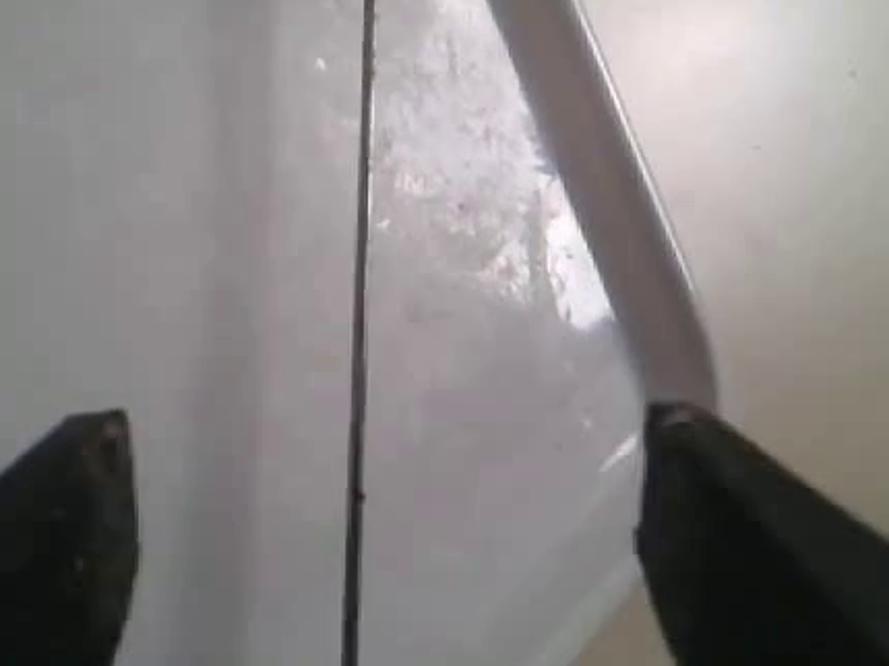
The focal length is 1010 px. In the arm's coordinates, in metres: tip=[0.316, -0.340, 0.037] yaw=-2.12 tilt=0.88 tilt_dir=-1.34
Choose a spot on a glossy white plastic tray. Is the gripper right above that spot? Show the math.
Glossy white plastic tray: pixel (38, 116)
Going straight down, the gripper lands at: (175, 468)
Offset right in the picture ≈ -0.025 m
Offset up in the picture ≈ 0.052 m
Picture right, in the arm's axes = (cos(yaw), sin(yaw)) = (cos(-2.12), sin(-2.12)) = (-0.522, -0.853)
Picture up, in the arm's axes = (-sin(yaw), cos(yaw)) = (0.853, -0.522)
Move = offset right * picture right + offset up * picture up = -0.025 * (-0.522, -0.853) + 0.052 * (0.853, -0.522) = (0.057, -0.006) m
Target = tip + move = (0.316, -0.340) + (0.057, -0.006) = (0.373, -0.346) m
Distance to move = sqrt(0.057^2 + (-0.006)^2) = 0.057 m
Lined up (within 0.02 m)? 0.057 >= 0.02, so no
